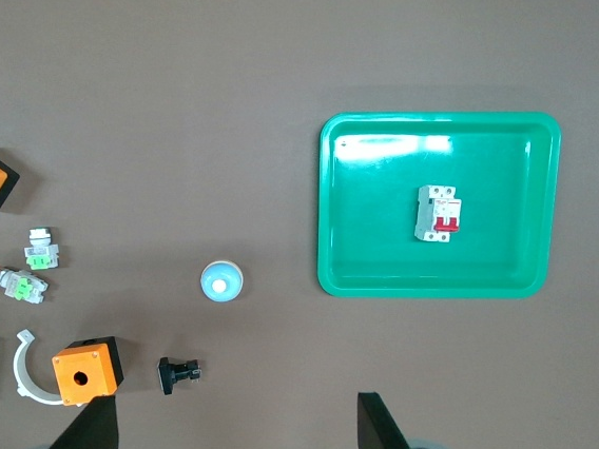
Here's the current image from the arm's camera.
the green tray real width: 0.33 m
